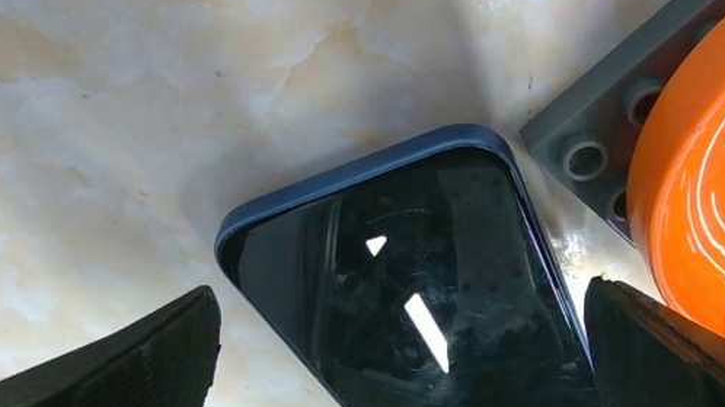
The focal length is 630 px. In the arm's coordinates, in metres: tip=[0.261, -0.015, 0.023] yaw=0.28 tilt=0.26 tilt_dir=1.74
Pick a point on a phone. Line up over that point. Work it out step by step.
Phone: at (389, 260)
Where the gripper would land: (409, 281)
Error right in the picture ~ -0.005 m
Error up in the picture ~ 0.008 m
Picture right, in the arm's axes = (cos(yaw), sin(yaw)) = (cos(0.28), sin(0.28)) = (0.961, 0.276)
Picture up, in the arm's axes = (-sin(yaw), cos(yaw)) = (-0.276, 0.961)
Move = error right * picture right + error up * picture up = -0.005 * (0.961, 0.276) + 0.008 * (-0.276, 0.961) = (-0.007, 0.006) m
New position = tip + move = (0.261, -0.015) + (-0.007, 0.006) = (0.254, -0.009) m
Distance to move = sqrt((-0.007)**2 + 0.006**2) = 0.009 m
Lined up before moving (within 0.02 m)? 0.009 < 0.02, so yes
